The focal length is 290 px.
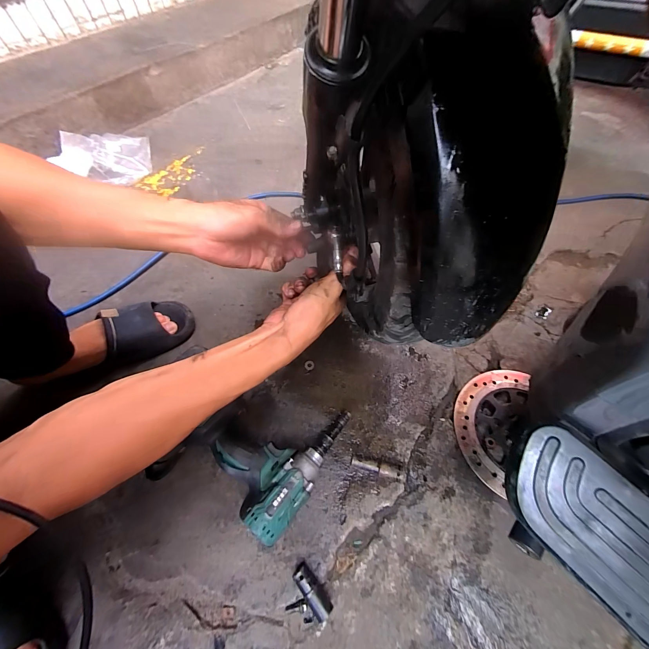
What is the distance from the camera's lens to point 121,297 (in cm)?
61.5

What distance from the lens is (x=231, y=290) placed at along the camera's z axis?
0.625 m

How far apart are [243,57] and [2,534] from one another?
4.894ft

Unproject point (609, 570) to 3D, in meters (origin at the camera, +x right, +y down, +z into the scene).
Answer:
(0.161, 0.138, 0.165)

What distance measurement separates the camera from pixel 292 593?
0.377 meters

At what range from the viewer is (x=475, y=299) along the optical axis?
0.718 ft

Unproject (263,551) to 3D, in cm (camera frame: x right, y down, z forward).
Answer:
(-8.3, 31.1, 40.2)

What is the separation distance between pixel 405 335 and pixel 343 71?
0.243 m

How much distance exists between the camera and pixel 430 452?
47.2 centimetres

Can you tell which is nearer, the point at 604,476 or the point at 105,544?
the point at 604,476

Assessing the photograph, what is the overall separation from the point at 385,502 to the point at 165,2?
5.981 ft

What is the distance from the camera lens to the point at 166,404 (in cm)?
27.3

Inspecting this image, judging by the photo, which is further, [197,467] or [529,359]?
[529,359]

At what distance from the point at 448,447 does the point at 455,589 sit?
177 mm

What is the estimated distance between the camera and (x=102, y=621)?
35.9 centimetres

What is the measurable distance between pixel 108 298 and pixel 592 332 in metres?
0.749

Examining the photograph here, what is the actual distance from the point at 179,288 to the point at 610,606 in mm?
699

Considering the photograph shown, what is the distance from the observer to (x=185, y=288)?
0.626m

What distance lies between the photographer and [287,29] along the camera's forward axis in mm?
1198

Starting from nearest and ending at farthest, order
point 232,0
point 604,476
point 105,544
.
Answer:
point 604,476 < point 105,544 < point 232,0

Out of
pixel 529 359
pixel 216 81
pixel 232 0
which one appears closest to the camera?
pixel 529 359

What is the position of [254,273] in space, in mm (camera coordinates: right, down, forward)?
(-153, -112, 646)
